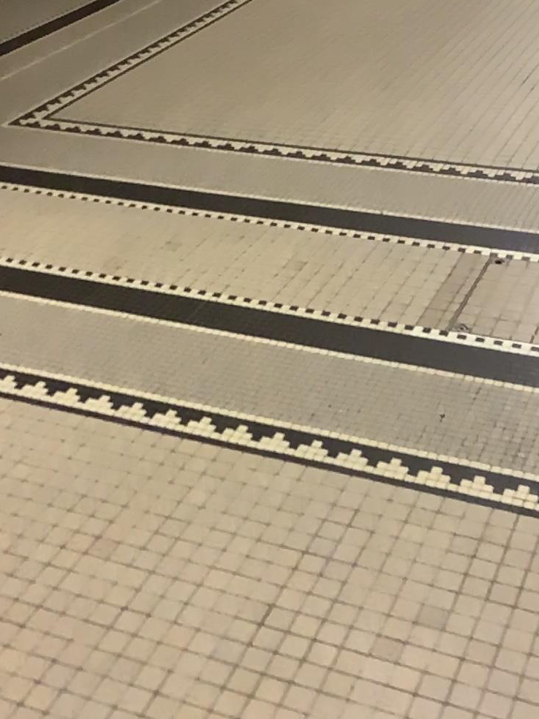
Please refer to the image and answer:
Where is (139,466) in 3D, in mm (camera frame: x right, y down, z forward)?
(-243, 198, 2196)

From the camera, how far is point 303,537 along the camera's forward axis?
78.5 inches

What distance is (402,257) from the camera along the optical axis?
2881 millimetres

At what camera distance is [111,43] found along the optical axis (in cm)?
465

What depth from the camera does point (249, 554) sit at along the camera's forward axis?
77.5 inches

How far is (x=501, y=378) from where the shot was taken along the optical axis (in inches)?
93.9

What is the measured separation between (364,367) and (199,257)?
68cm

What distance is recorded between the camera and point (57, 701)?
67.5 inches

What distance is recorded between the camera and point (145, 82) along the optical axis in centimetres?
423

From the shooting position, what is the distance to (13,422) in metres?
2.34

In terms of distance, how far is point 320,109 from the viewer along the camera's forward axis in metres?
3.91

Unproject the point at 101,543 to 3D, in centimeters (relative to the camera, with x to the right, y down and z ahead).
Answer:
(-29, 31, 202)

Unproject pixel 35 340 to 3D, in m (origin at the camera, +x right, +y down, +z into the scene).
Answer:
(-0.53, -0.04, 2.62)
